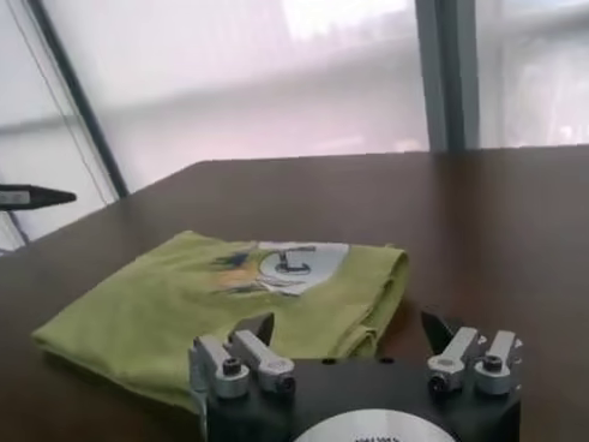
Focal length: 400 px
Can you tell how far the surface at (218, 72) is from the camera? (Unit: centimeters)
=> Approximately 95.3 cm.
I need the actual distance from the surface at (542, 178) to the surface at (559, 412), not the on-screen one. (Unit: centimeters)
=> Roughly 30.2 cm in a straight line.
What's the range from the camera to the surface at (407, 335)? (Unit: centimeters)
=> About 27.0 cm from the camera.
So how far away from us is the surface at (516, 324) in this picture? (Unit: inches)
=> Close to 9.6 in.
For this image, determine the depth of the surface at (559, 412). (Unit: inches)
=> It's about 7.3 in away.
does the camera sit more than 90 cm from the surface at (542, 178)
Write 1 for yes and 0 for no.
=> 0
